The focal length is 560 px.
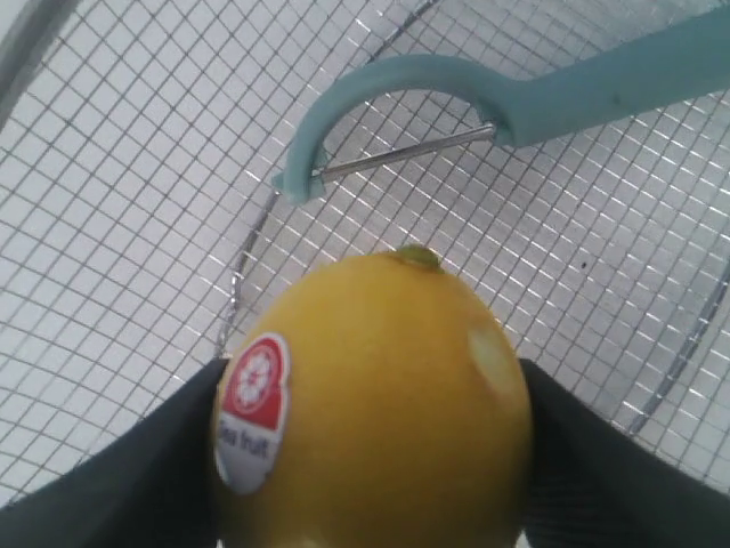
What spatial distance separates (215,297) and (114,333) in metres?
0.032

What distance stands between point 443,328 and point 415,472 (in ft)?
0.071

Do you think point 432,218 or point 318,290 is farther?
point 432,218

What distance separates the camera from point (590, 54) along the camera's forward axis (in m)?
0.184

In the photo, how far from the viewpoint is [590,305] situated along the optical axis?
0.173 metres

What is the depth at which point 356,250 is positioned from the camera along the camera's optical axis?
18.9cm

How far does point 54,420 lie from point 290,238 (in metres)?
0.094

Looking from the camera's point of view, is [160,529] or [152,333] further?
[152,333]

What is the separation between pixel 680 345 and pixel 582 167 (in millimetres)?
62

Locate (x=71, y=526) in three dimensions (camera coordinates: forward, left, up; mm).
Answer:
(62, 32, -30)

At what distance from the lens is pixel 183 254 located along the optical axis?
7.11 inches

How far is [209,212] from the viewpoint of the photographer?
18.3 centimetres

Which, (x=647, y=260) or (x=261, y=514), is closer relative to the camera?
(x=261, y=514)

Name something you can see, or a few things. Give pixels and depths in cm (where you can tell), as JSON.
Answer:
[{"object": "pale teal peeler", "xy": [502, 97], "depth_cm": 15.4}, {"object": "yellow lemon", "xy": [376, 399], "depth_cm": 8.0}, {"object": "silver wire-mesh basket", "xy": [126, 194]}]

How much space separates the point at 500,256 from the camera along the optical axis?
0.174 meters

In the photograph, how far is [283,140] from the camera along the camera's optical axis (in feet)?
0.616

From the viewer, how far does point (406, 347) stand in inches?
3.30

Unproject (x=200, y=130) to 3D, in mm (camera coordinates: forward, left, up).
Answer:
(181, 52, 38)
